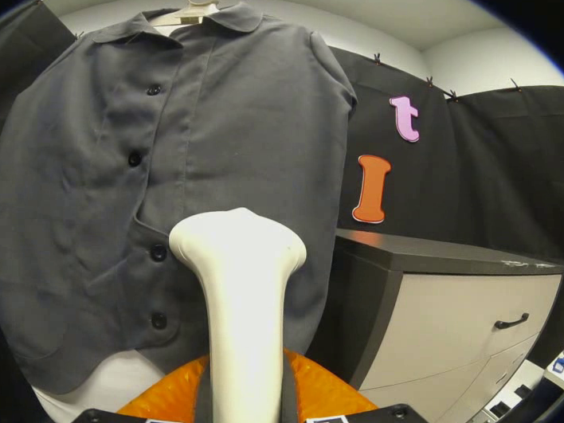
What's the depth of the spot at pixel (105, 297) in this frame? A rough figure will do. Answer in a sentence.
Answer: The spot at pixel (105, 297) sits about 8 inches away.
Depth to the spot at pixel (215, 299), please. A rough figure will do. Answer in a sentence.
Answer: The camera is 5 inches from the spot at pixel (215, 299).
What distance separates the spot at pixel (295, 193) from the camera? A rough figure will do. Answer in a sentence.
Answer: It's 10 inches away.
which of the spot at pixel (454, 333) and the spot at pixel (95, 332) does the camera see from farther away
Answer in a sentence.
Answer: The spot at pixel (454, 333) is further away.
